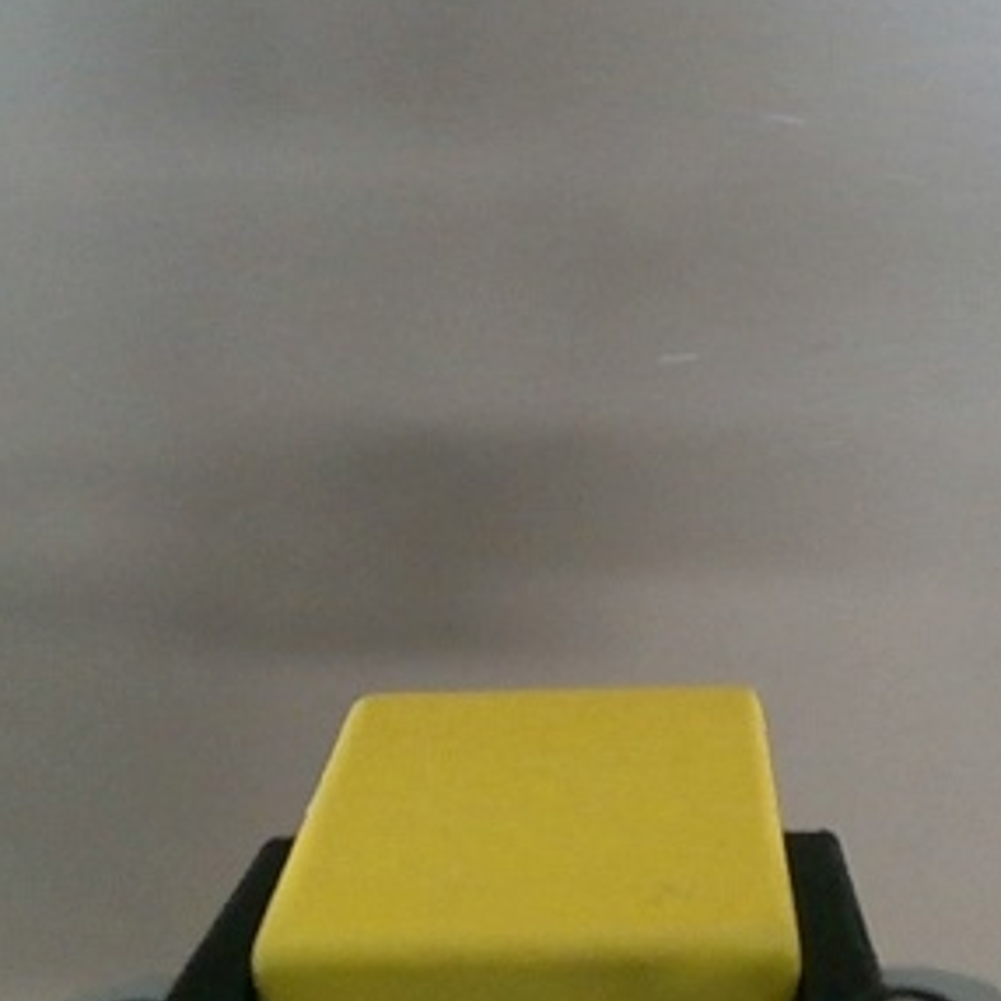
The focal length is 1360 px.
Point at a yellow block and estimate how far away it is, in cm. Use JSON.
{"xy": [533, 957], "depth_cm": 11.9}
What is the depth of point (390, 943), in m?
0.121
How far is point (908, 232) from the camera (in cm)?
27.2
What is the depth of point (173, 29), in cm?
27.3
